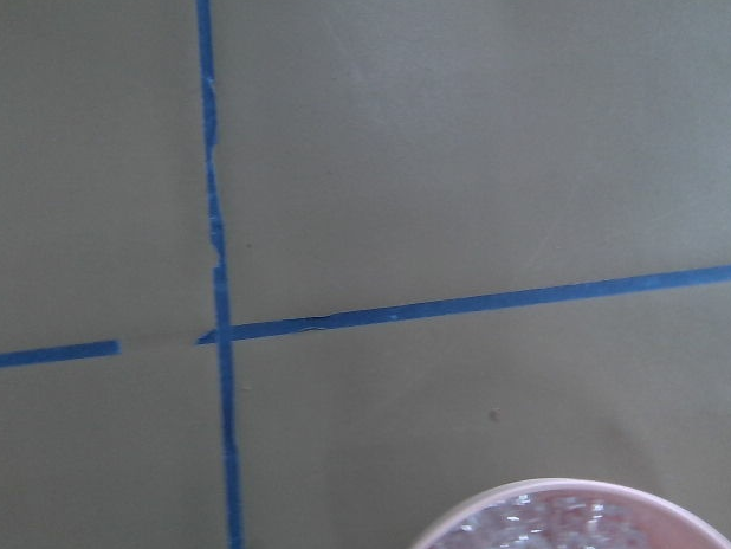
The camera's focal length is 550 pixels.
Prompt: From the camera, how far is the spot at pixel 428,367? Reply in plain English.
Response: Close to 357 mm.

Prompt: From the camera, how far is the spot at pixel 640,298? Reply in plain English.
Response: Close to 354 mm.

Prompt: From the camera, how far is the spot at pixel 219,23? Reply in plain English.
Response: Close to 396 mm.

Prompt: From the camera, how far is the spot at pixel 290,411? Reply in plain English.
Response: Close to 359 mm.

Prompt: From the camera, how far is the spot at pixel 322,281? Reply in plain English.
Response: Close to 368 mm.

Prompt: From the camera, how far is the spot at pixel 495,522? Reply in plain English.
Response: Close to 300 mm.

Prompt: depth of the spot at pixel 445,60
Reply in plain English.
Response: Roughly 380 mm.

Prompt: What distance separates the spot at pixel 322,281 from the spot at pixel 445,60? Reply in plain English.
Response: 175 mm or so.

